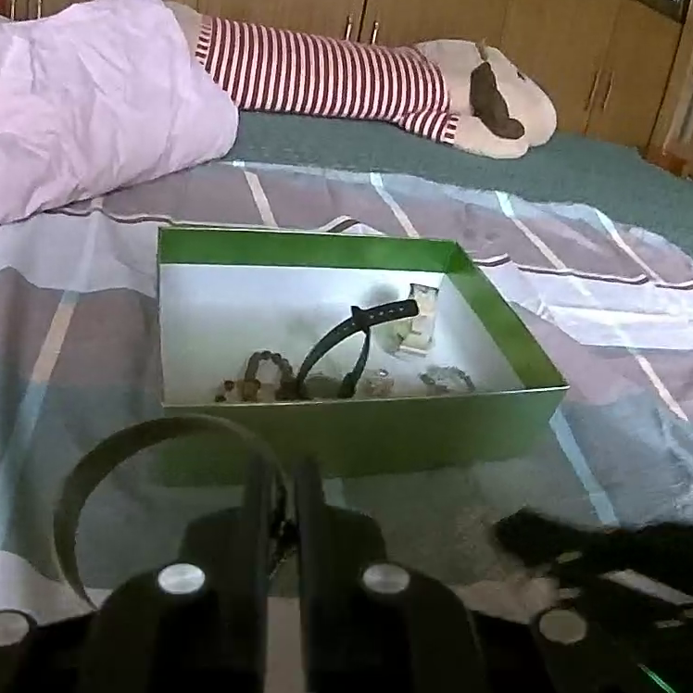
<question>Is the 200 mm finger gap too small to fit the green box at (239, 293)?</question>
<answer>Yes.</answer>
<question>The green box at (239, 293) is the goal: which vertical direction on screen gets the red-and-white striped shirt at (265, 67) there?</question>
<answer>down</answer>
<question>Does moving the red-and-white striped shirt at (265, 67) to where the green box at (239, 293) is mean moving it farther from the camera or closer to the camera?</question>
<answer>closer</answer>
<question>Does the green box at (239, 293) have to shift right or left so it's in the horizontal middle of the photo?</question>
<answer>right</answer>
